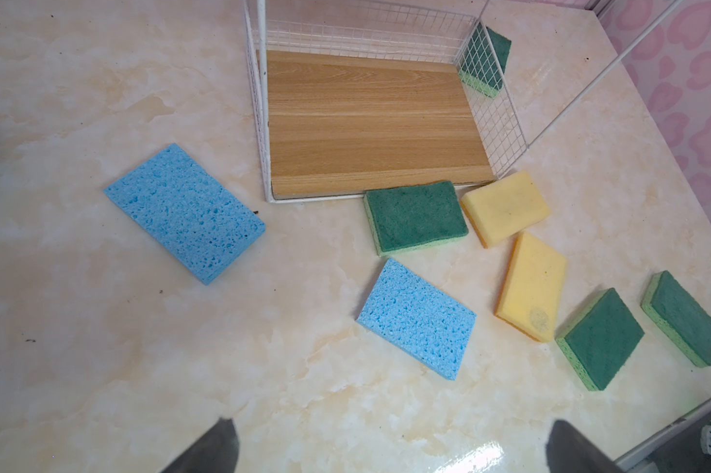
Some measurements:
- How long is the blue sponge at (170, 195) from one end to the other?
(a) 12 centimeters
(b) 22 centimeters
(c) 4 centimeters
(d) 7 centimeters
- (a) 12 centimeters
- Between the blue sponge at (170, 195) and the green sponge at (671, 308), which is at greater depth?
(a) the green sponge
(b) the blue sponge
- (a) the green sponge
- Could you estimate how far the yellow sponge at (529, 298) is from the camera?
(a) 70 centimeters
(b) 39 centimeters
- (b) 39 centimeters
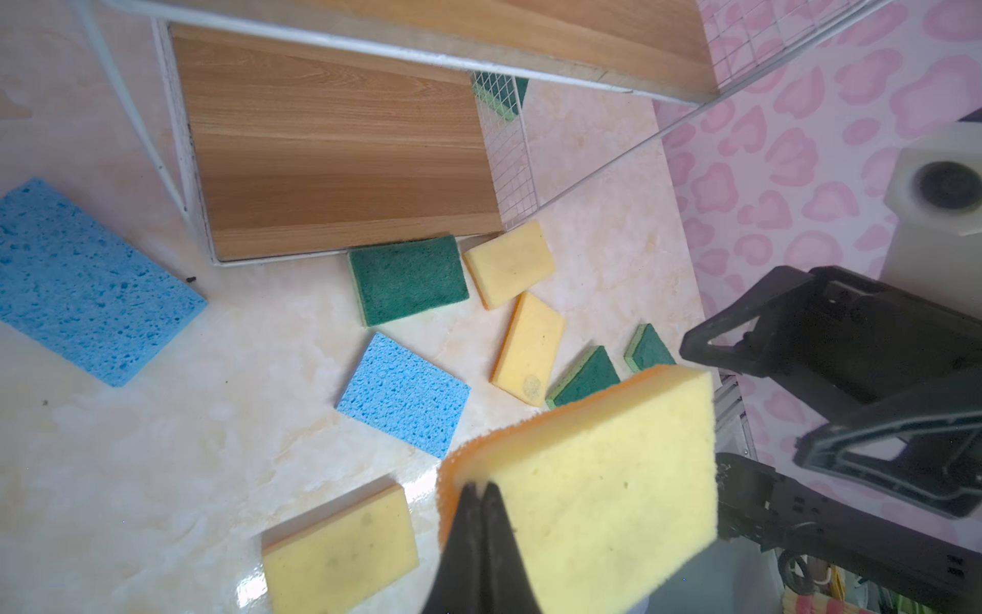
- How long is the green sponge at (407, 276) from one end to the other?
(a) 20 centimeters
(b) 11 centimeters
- (b) 11 centimeters
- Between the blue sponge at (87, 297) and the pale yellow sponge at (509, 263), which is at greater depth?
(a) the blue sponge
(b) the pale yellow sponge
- (b) the pale yellow sponge
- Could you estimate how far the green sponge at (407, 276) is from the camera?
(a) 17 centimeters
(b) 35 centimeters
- (b) 35 centimeters
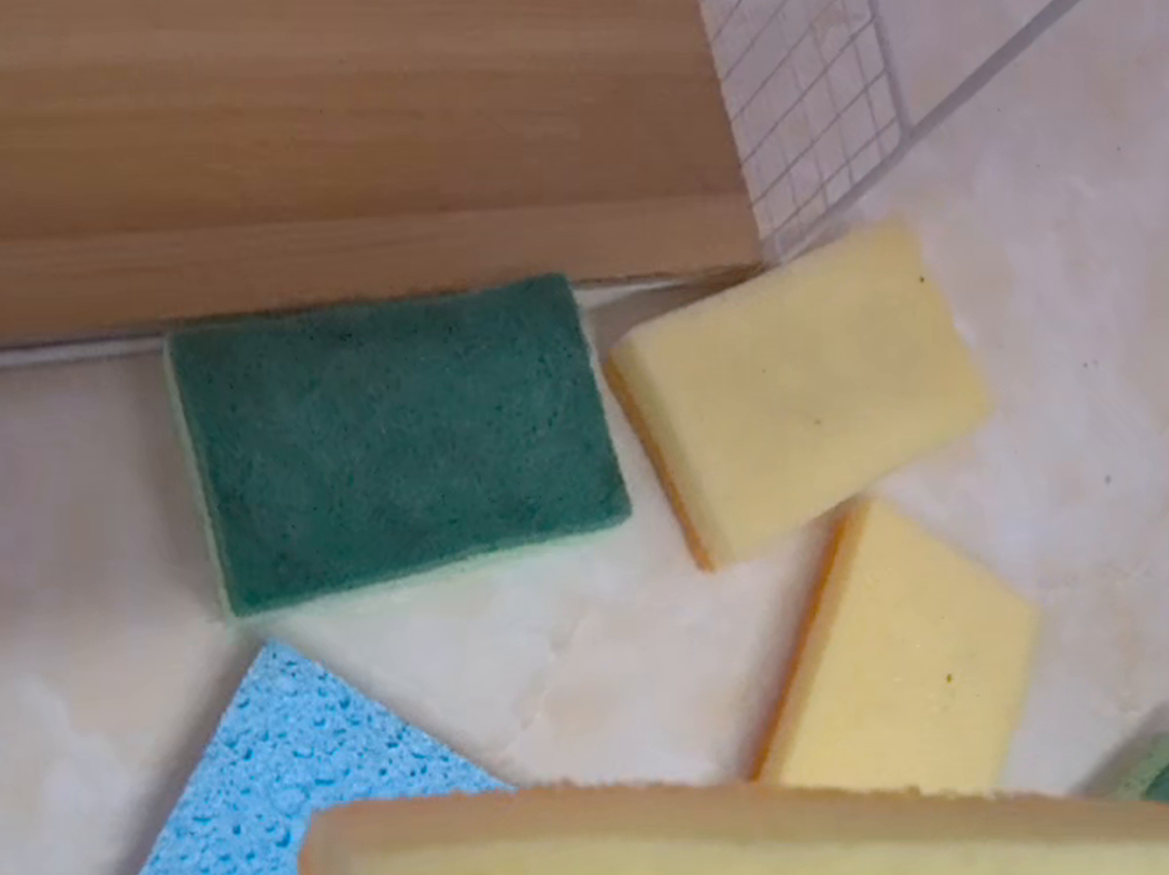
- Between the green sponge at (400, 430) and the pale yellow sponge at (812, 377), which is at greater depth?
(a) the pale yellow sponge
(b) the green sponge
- (a) the pale yellow sponge
